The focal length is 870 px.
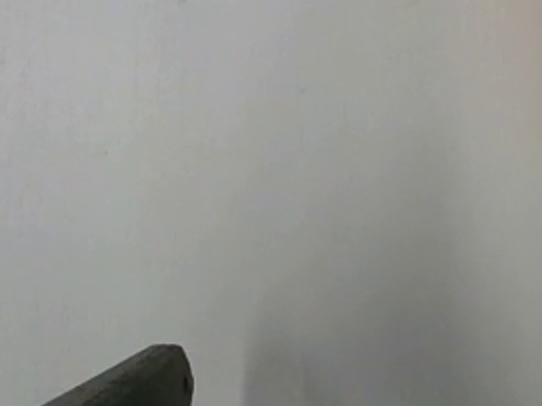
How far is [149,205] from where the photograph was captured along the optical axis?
195mm

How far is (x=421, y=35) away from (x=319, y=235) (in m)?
0.054

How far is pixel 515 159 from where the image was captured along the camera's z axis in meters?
0.188

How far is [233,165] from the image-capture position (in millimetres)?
196

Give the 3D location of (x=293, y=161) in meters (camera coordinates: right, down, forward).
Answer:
(0.006, -0.009, 0.195)

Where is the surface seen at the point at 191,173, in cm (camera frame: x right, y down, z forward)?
(-1.6, -0.6, 19.7)

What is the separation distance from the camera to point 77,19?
0.703 ft

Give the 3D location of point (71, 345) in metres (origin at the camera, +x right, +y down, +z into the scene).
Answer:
(-0.040, 0.029, 0.187)

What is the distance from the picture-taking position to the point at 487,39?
7.85 inches

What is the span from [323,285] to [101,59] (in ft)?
0.243

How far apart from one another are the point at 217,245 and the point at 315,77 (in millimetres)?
45

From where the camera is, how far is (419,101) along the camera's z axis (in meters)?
0.196

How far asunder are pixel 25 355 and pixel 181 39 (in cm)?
7.8

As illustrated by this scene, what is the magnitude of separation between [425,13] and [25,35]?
9.2 centimetres

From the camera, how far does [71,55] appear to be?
211 millimetres

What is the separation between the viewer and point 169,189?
19.6 cm

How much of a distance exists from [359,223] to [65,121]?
0.228 feet

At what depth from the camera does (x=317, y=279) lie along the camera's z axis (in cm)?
18.4
